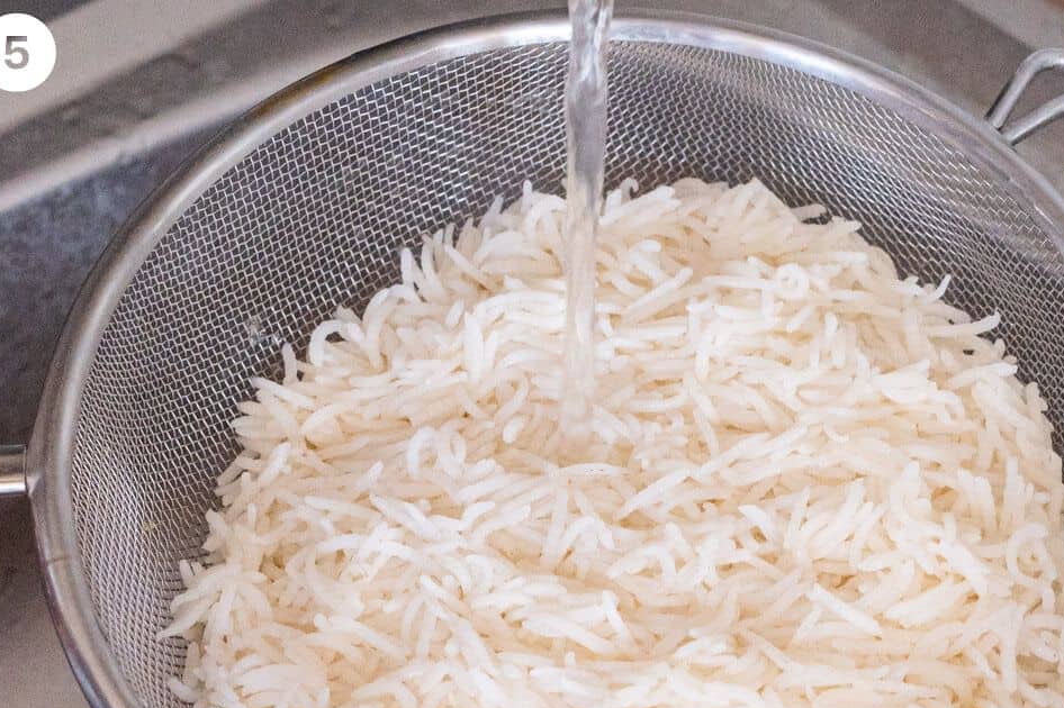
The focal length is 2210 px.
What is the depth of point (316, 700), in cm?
36.6
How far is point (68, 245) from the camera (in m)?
0.426
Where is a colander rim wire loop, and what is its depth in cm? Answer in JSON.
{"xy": [1053, 106], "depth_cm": 39.4}
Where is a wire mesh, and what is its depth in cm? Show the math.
Location: (452, 171)
Edges: (104, 333), (1060, 252)
Span in the image = √((1060 − 104)² + (333 − 252)²) = 959 px
Actual span ≈ 18.0 cm
Distance = focal length × actual span / span in the image = 2210 × 18.0 / 959 = 41.5 cm
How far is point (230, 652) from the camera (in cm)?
37.4
